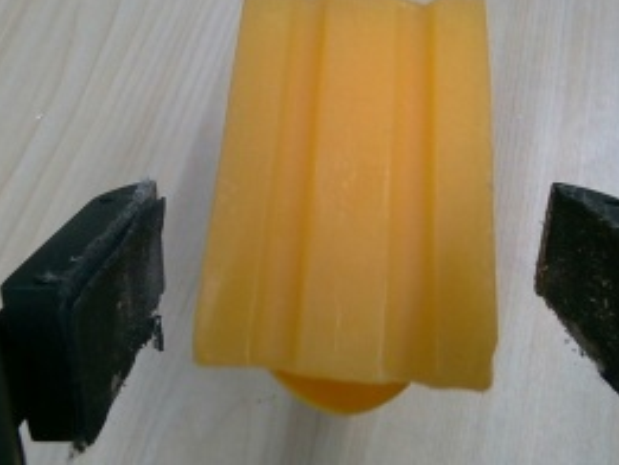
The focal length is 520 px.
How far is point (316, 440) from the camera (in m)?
0.190
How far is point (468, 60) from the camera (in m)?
0.139
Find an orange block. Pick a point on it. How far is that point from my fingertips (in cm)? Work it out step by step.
Where the fingertips would meet: pixel (350, 214), depth ≈ 11.4 cm
Orange block: pixel (349, 186), depth ≈ 12.9 cm
Ahead = object depth − fingertip depth = 12.9 − 11.4 = 1.5 cm
Right of the fingertips ≈ 0.1 cm
Down from the fingertips ≈ -0.6 cm
Distance = √(ahead² + right² + down²) = √(1.5² + 0.1² + (-0.6)²) = 1.6 cm
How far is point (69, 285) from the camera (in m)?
0.065
